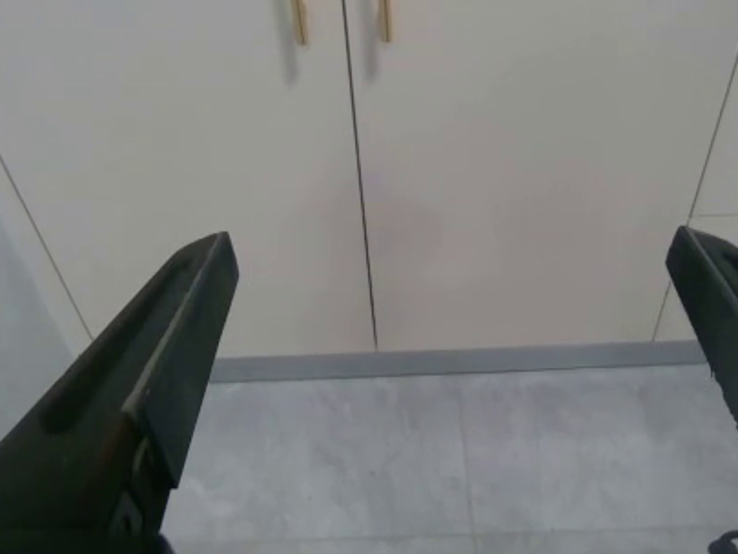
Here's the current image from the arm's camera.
Query: Where along the depth axis is the point at (414, 68), counting from the camera?
1) 203.9 cm
2) 61.4 cm
3) 33.7 cm
4) 111.9 cm
Result: 2)
Query: Say the depth of the point at (737, 219).
1) 73.2 cm
2) 151.8 cm
Result: 1)
Query: what is distance of the point at (458, 192) to the camera
1) 71.0 cm
2) 40.0 cm
Result: 1)
Query: How far off is the point at (35, 170) from whoever took this picture?
1) 120.8 cm
2) 69.0 cm
Result: 2)
Query: How far off is the point at (8, 261) from whoever took this picture?
1) 150.7 cm
2) 74.2 cm
3) 306.0 cm
4) 36.5 cm
Result: 2)
Query: Range to the point at (383, 374)?
1) 98.8 cm
2) 181.4 cm
Result: 1)
Query: Along the viewing direction, how far away is the point at (698, 201)?
1) 71.5 cm
2) 127.2 cm
Result: 1)
